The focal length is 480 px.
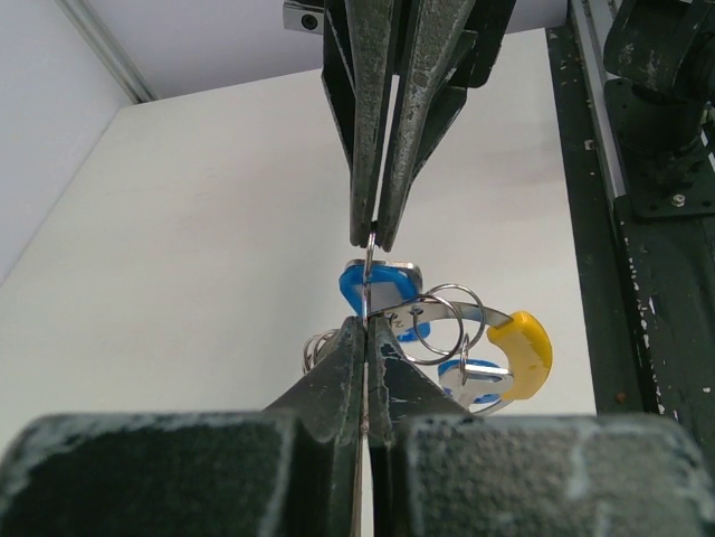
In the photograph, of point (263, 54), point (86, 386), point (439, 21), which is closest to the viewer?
point (439, 21)

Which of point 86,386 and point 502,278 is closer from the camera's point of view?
point 502,278

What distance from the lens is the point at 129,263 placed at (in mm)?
594

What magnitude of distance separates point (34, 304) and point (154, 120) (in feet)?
1.140

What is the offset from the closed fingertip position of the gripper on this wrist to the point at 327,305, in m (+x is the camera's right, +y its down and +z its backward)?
(-0.031, 0.017, -0.314)

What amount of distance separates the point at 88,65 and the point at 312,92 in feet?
1.286

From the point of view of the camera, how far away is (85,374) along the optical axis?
0.508 m

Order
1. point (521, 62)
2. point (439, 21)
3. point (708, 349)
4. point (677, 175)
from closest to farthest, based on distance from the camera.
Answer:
point (439, 21)
point (708, 349)
point (677, 175)
point (521, 62)

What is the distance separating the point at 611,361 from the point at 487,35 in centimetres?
28.9

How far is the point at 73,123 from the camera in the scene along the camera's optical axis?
0.762 meters

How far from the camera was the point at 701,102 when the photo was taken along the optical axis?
38.9 centimetres

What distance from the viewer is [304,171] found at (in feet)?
1.952

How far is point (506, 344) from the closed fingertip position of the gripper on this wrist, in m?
0.051

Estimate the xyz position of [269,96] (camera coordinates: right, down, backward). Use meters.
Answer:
(-0.130, -0.256, -0.724)

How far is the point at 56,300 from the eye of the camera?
0.594 metres

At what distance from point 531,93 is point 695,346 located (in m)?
0.345

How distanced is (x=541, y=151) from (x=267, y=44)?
1.610 ft

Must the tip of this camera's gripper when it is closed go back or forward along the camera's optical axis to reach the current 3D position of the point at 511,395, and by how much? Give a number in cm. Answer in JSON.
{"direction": "forward", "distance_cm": 2.9}

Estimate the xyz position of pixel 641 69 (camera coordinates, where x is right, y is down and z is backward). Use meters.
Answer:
(0.221, -0.154, -0.365)

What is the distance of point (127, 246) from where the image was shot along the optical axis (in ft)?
2.018

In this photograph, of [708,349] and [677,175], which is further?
[677,175]

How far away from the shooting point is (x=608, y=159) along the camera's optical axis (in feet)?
1.489

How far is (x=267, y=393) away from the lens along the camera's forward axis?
427 mm

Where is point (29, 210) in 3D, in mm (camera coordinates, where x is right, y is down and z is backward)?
(-461, -81, -688)

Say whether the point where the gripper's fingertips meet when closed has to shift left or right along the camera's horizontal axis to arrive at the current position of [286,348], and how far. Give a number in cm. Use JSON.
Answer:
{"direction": "left", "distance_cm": 6.8}

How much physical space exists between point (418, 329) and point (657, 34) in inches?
13.57

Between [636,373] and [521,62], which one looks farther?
[521,62]
